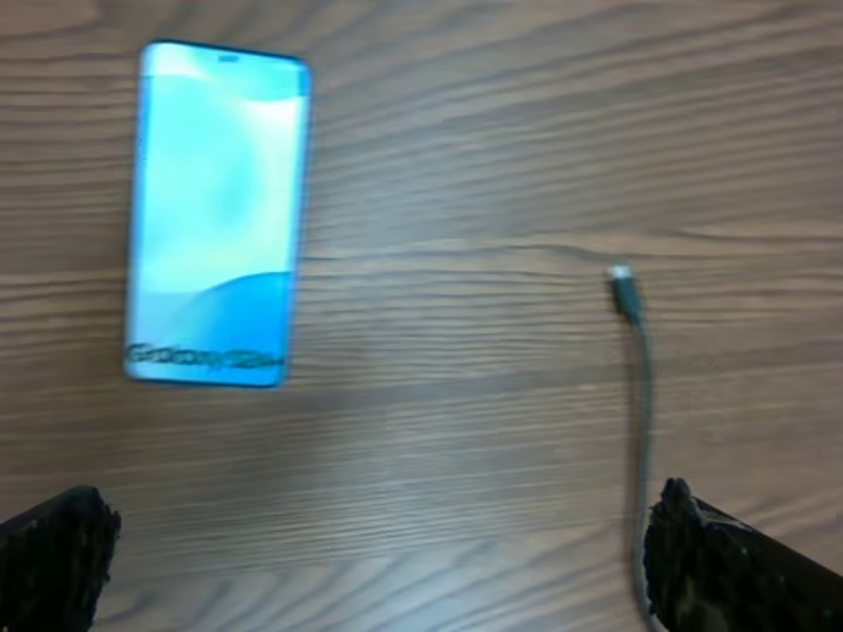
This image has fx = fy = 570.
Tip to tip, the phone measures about 6in.
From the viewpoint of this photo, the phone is 11in away.
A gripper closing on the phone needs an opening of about 3in.
